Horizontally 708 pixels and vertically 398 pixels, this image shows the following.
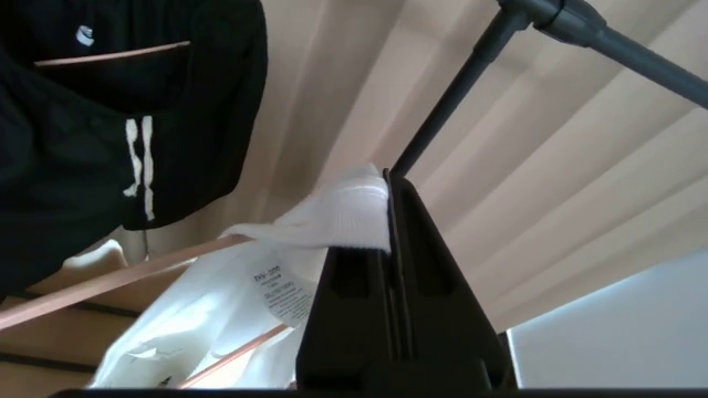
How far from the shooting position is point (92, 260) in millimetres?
1184

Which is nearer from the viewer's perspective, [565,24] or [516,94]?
[565,24]

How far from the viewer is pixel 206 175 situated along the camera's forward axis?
23.98 inches

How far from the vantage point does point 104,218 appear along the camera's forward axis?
0.484m

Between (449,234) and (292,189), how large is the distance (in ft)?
1.484

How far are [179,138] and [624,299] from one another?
49.49 inches

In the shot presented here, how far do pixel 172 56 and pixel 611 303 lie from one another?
132.1 centimetres

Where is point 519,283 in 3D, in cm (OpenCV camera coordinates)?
(54.5, 26.7, 117.6)

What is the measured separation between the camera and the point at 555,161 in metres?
0.768

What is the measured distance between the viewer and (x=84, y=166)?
41.4cm

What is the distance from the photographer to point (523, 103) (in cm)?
67.4

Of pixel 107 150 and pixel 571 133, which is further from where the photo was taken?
pixel 571 133

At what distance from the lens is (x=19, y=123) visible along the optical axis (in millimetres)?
331

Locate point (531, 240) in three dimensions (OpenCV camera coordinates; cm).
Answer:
(48.8, 10.5, 98.2)

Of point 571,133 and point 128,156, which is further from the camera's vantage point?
point 571,133

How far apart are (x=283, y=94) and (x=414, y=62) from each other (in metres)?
0.275

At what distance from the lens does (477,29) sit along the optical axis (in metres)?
0.590

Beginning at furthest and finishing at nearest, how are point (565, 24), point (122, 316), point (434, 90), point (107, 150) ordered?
1. point (122, 316)
2. point (434, 90)
3. point (107, 150)
4. point (565, 24)

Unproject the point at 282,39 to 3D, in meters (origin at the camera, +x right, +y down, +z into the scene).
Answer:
(-0.124, -0.288, 0.632)

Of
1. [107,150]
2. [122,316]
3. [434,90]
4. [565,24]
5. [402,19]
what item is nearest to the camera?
[565,24]

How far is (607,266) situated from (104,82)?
1.225 m

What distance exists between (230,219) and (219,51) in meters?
0.654

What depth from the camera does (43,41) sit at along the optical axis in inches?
13.40
